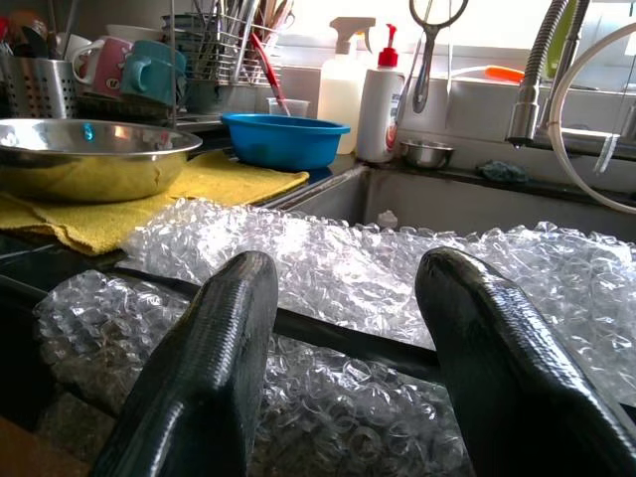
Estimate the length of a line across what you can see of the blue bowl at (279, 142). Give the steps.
True size ≈ 12.9 cm
Endpoints: (231, 137), (336, 148)
Size in the image = √((336 - 231)² + (148 - 137)²) = 106 px
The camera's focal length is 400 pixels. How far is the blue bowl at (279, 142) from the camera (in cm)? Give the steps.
Distance = focal length × true size / size in the image = 400 × 12.9 / 106 = 48.7 cm
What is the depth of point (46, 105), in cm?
50.9
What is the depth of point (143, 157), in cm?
28.9
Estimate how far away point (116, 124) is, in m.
0.386
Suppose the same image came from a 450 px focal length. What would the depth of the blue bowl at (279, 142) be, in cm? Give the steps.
Distance = focal length × true size / size in the image = 450 × 12.9 / 106 = 54.8 cm
